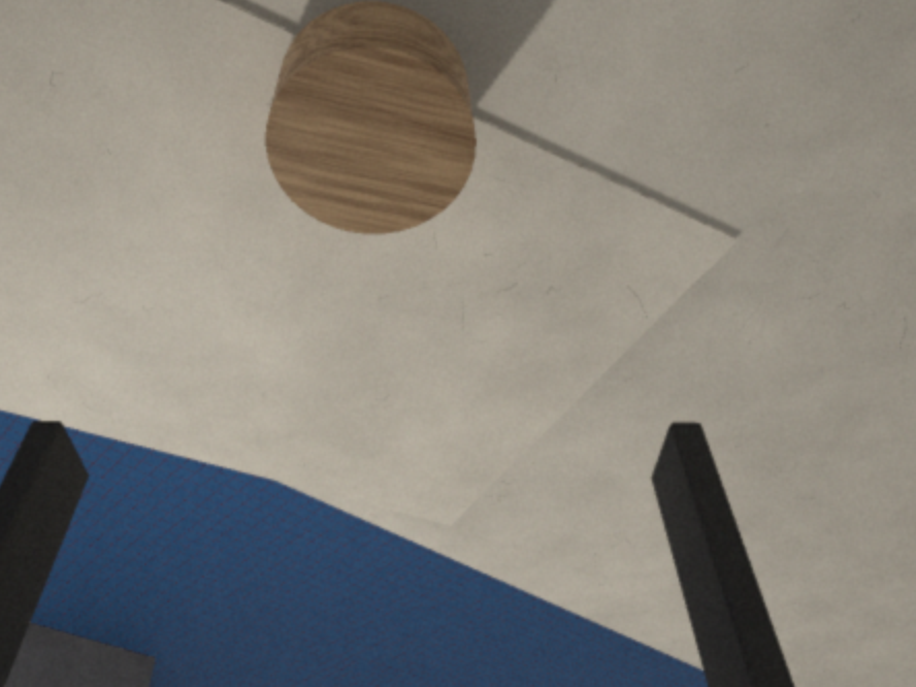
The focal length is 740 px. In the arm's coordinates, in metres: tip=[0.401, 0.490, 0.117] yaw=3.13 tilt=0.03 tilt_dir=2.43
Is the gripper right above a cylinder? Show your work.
Cylinder: pixel (372, 120)
Spot straight below the gripper: (377, 151)
Error right in the image ≈ -0.001 m
Error up in the image ≈ 0.009 m
Image right, in the arm's axes = (cos(yaw), sin(yaw)) = (cos(3.13), sin(3.13)) = (-1.000, 0.012)
Image up, in the arm's axes = (-sin(yaw), cos(yaw)) = (-0.012, -1.000)
Move = error right * image right + error up * image up = -0.001 * (-1.000, 0.012) + 0.009 * (-0.012, -1.000) = (0.001, -0.009) m
Target = tip + move = (0.401, 0.490) + (0.001, -0.009) = (0.402, 0.481) m
Length of the move = sqrt(0.001^2 + (-0.009)^2) = 0.009 m
Lined up (within 0.02 m)? 0.009 < 0.02, so yes
